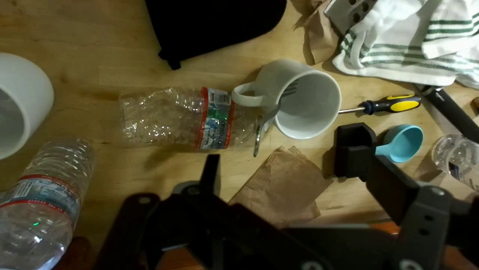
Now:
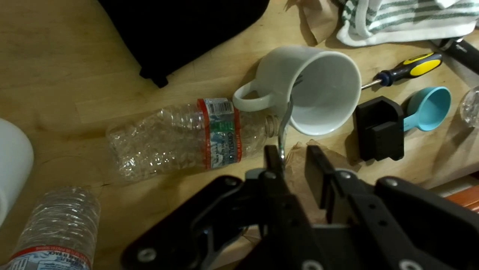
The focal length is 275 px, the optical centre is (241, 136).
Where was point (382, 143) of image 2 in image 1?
[353, 161]
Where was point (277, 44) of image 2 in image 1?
[280, 56]
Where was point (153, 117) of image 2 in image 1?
[162, 92]
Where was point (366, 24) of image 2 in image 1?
[360, 57]
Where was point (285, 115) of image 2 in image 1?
[270, 113]
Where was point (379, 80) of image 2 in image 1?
[363, 108]
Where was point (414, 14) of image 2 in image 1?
[403, 58]
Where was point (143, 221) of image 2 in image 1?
[130, 184]
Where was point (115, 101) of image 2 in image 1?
[131, 72]
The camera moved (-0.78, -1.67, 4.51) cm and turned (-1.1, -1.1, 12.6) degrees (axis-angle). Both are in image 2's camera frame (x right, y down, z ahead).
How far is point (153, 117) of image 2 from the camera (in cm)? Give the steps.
Same point in image 1: (162, 92)
Lens distortion: small
Corrected for the turn = (162, 92) rotated by (1.1, 1.1, -12.6) degrees = (159, 105)
Parallax in y = 105 - 117 = -12 px
Pixels from centre = 105 - 136 = -31 px
Depth = (focal length * move down - pixels from centre * move ahead) / parallax = (275 * (-1.67) - (-31) * 4.51) / (-12) = (-459.25 - (-139.81)) / (-12) = -319.44 / (-12) = 26.6 cm
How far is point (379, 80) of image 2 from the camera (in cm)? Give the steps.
Same point in image 1: (363, 108)
Lens distortion: small
Corrected for the turn = (363, 108) rotated by (1.1, 1.1, -12.6) degrees = (360, 76)
Parallax in x = 360 - 379 = -19 px
Pixels from centre = 360 - 241 = 119 px
Depth = (focal length * move right - pixels from centre * move ahead) / parallax = (275 * (-0.78) - 119 * 4.51) / (-19) = (-214.5 - 536.69) / (-19) = -751.19 / (-19) = 39.5 cm
